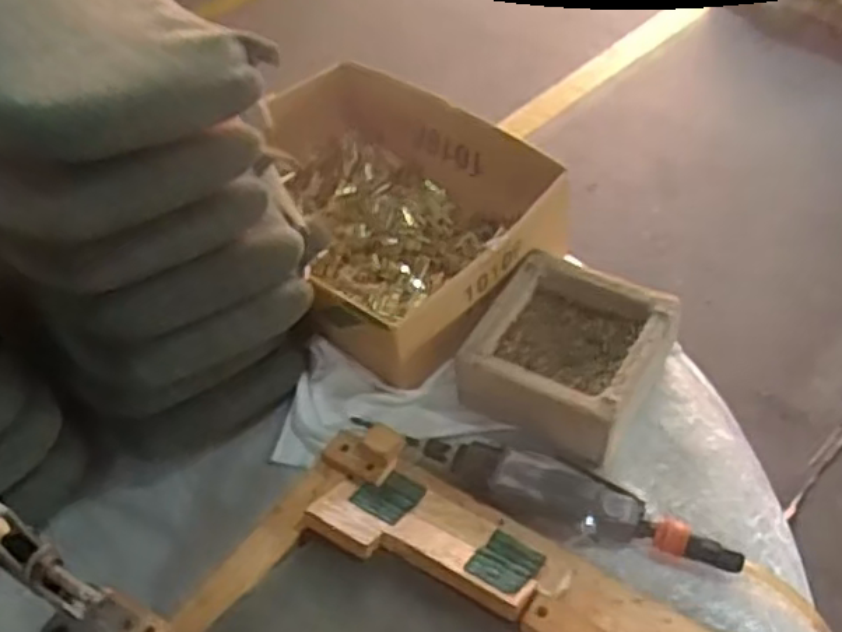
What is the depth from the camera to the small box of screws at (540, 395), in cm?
82.5
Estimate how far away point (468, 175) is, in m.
0.907
